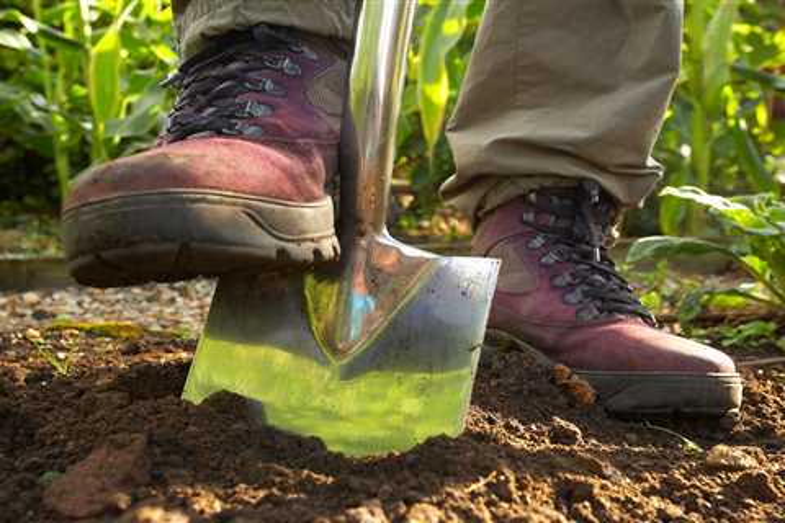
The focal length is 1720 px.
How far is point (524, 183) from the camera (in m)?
1.461
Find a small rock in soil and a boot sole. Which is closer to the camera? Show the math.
Small rock in soil: pixel (730, 458), depth ~ 118.1 cm
Boot sole: pixel (193, 236), depth ~ 106.2 cm
Compare the depths: 106.2 < 118.1
Closer to the camera: boot sole
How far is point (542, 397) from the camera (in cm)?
133.1
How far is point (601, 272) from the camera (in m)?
1.435
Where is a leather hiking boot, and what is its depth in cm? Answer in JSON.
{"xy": [223, 170], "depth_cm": 110.2}
